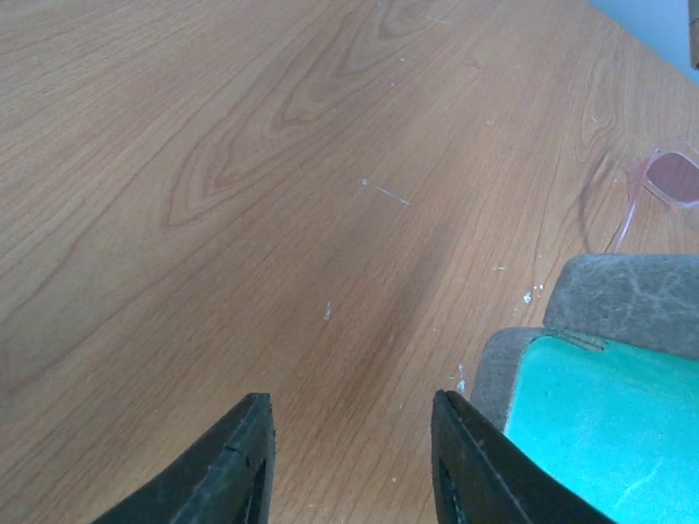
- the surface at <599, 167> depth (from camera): 0.364 m
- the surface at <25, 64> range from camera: 0.216 m
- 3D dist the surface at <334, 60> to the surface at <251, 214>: 0.151 m
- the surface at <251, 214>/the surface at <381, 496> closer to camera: The surface at <381, 496>
